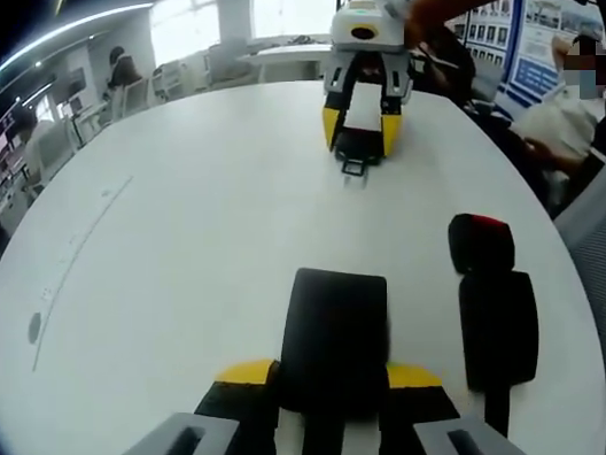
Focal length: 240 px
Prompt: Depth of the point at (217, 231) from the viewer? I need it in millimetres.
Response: 196

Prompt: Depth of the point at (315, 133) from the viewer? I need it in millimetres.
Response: 315

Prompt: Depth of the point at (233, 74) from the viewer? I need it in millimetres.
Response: 2883

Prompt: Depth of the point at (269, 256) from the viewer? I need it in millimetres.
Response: 175

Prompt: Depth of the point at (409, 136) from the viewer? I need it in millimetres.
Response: 310

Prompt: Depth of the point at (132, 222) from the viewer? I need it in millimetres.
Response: 219

